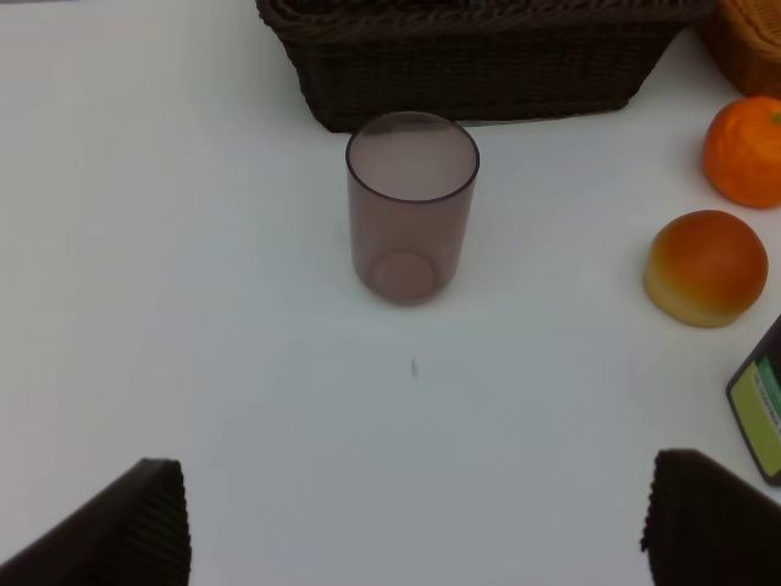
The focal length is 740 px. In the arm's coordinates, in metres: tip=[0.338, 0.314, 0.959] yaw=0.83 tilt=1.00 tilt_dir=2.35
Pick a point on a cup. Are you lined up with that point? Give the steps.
Cup: pixel (411, 203)
Where the gripper would land, going straight down: below the picture
Gap right in the picture ≈ 0.017 m
Gap up in the picture ≈ 0.190 m
Picture right, in the arm's axes = (cos(yaw), sin(yaw)) = (cos(0.83), sin(0.83)) = (0.675, 0.738)
Picture up, in the arm's axes = (-sin(yaw), cos(yaw)) = (-0.738, 0.675)
Move = gap right × picture right + gap up × picture up = 0.017 × (0.675, 0.738) + 0.190 × (-0.738, 0.675) = (-0.129, 0.141) m
Goal = tip + move = (0.338, 0.314) + (-0.129, 0.141) = (0.209, 0.455) m
Distance to move = √((-0.129)² + 0.141²) = 0.191 m
Lined up (within 0.02 m)? 0.191 ≥ 0.02, so no
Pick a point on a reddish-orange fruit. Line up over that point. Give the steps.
Reddish-orange fruit: pixel (747, 153)
Where the gripper would land, going straight down: below the picture
Gap right in the picture ≈ 0.236 m
Gap up in the picture ≈ 0.292 m
Picture right, in the arm's axes = (cos(yaw), sin(yaw)) = (cos(0.83), sin(0.83)) = (0.675, 0.738)
Picture up, in the arm's axes = (-sin(yaw), cos(yaw)) = (-0.738, 0.675)
Move = gap right × picture right + gap up × picture up = 0.236 × (0.675, 0.738) + 0.292 × (-0.738, 0.675) = (-0.056, 0.371) m
Goal = tip + move = (0.338, 0.314) + (-0.056, 0.371) = (0.282, 0.685) m
Distance to move = √((-0.056)² + 0.371²) = 0.375 m
Lined up before the move (within 0.02 m)? 0.375 ≥ 0.02, so no
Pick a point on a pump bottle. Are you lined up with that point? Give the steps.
Pump bottle: pixel (759, 409)
Where the gripper would land, going straight down: below the picture
Gap right in the picture ≈ 0.192 m
Gap up in the picture ≈ 0.113 m
Picture right, in the arm's axes = (cos(yaw), sin(yaw)) = (cos(0.83), sin(0.83)) = (0.675, 0.738)
Picture up, in the arm's axes = (-sin(yaw), cos(yaw)) = (-0.738, 0.675)
Move = gap right × picture right + gap up × picture up = 0.192 × (0.675, 0.738) + 0.113 × (-0.738, 0.675) = (0.046, 0.218) m
Goal = tip + move = (0.338, 0.314) + (0.046, 0.218) = (0.384, 0.532) m
Distance to move = √(0.046² + 0.218²) = 0.223 m
Lined up (within 0.02 m)? 0.223 ≥ 0.02, so no
